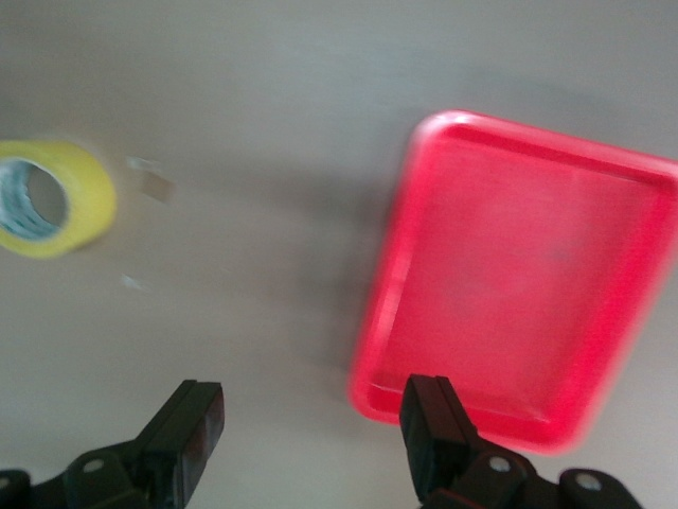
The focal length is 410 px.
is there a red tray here Yes
